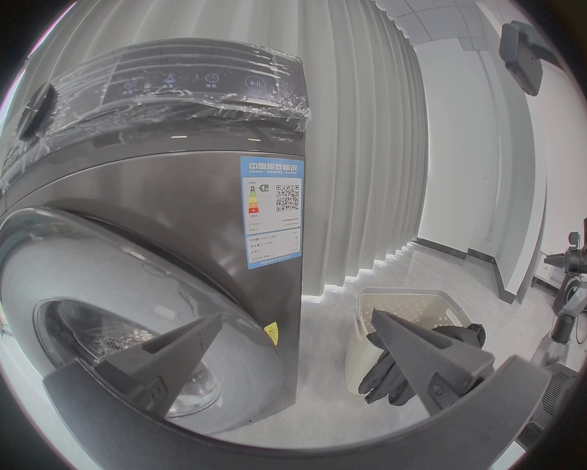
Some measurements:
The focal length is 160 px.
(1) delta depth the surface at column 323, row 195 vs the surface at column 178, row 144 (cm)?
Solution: approximately 66.2 cm
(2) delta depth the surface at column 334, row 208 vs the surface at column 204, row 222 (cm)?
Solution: approximately 75.4 cm
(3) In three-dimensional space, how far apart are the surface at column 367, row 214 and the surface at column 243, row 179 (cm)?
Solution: approximately 102.0 cm
